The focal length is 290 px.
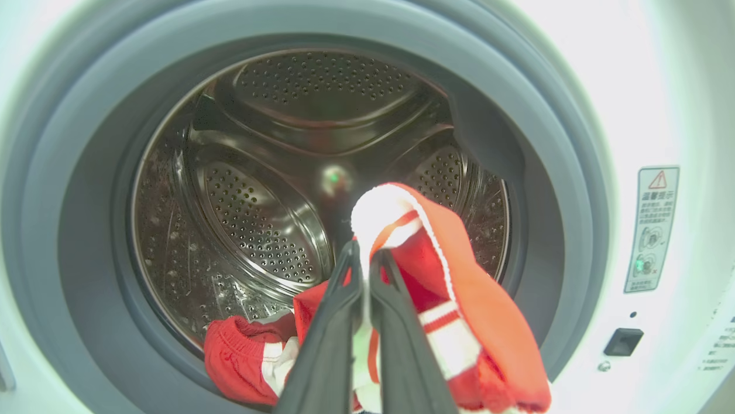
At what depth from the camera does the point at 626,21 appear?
106mm

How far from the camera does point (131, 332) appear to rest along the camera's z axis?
0.659 ft

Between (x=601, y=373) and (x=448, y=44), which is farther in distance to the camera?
(x=601, y=373)

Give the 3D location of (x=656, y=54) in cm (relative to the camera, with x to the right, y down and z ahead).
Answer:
(11.9, -6.3, 11.0)

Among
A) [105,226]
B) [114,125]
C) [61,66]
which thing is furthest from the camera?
[105,226]

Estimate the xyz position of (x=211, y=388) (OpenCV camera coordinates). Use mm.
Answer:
(-132, 154, 236)

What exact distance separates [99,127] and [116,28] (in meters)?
0.045

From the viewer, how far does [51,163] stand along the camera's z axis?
0.111 metres

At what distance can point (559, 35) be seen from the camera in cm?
10.8

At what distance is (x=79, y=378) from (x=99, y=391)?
1.6cm

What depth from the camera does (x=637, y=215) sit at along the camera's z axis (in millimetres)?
140

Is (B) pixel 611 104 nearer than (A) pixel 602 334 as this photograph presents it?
Yes

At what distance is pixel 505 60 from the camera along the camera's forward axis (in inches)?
4.35

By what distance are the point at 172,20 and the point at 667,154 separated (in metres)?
0.219

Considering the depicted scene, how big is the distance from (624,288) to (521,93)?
0.131m

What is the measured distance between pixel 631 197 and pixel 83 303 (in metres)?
0.308

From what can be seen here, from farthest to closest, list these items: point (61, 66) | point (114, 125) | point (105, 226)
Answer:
1. point (105, 226)
2. point (114, 125)
3. point (61, 66)

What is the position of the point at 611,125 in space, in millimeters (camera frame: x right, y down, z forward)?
(107, -36, 122)

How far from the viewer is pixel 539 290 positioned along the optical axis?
0.170 meters

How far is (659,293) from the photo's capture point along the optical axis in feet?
0.523

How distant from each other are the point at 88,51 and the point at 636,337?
31.0 cm

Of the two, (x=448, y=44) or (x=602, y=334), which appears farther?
(x=602, y=334)

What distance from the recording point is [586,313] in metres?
0.159
